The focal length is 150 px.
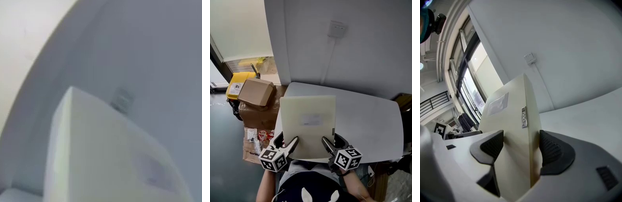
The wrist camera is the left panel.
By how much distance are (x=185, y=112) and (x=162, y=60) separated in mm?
335

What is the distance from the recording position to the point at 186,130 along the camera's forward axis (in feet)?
2.75

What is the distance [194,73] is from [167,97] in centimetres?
30.5

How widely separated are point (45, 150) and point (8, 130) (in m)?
0.15

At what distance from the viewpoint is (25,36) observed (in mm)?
797

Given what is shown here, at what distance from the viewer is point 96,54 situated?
0.61 metres

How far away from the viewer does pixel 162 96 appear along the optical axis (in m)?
0.74

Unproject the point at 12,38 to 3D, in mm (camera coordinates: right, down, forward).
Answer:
(-471, -377, 768)

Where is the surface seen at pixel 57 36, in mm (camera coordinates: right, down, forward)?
(-149, -237, 534)

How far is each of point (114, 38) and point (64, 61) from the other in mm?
245

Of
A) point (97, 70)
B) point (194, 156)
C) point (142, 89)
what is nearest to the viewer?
point (97, 70)

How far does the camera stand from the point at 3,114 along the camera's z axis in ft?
2.33

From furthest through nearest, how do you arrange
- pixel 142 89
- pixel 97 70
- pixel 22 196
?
pixel 142 89
pixel 97 70
pixel 22 196

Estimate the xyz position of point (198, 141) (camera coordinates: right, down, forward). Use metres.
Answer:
(0.694, 0.238, 0.901)

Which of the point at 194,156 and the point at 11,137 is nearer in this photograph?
the point at 11,137

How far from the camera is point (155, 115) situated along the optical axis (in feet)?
2.37

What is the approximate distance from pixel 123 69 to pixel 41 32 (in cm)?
52.6

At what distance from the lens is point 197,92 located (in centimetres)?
88.9

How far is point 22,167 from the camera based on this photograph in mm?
455

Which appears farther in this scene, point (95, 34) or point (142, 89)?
point (142, 89)

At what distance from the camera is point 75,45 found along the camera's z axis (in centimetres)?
57.5

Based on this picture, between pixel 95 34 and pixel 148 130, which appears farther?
pixel 148 130

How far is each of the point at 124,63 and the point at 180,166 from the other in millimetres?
722
